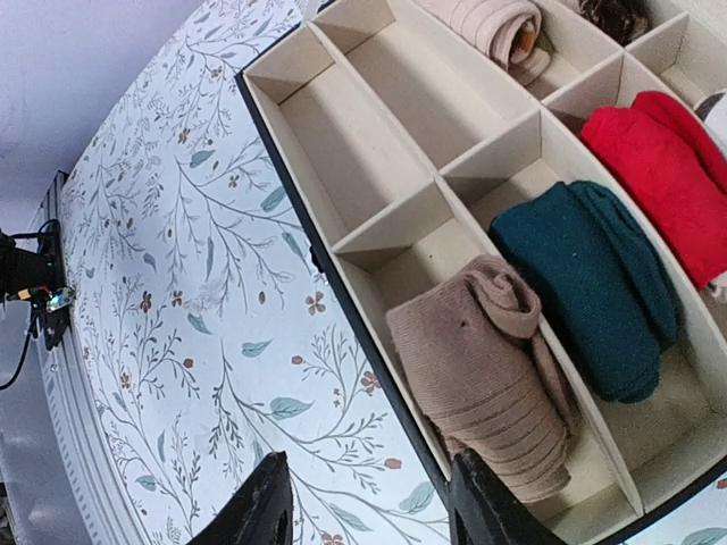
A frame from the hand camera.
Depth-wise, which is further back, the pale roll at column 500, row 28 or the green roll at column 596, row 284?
The pale roll.

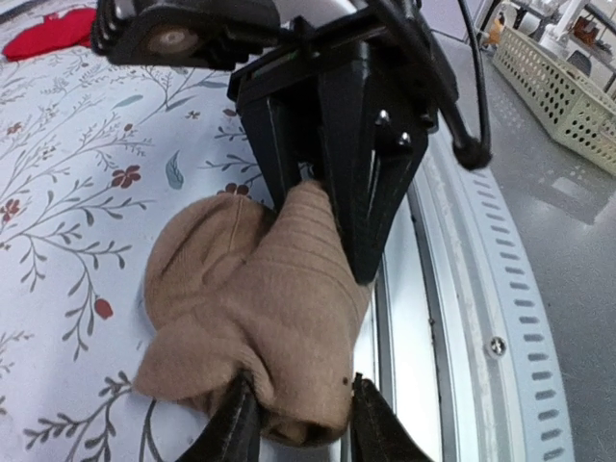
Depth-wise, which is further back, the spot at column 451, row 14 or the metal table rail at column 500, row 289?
The spot at column 451, row 14.

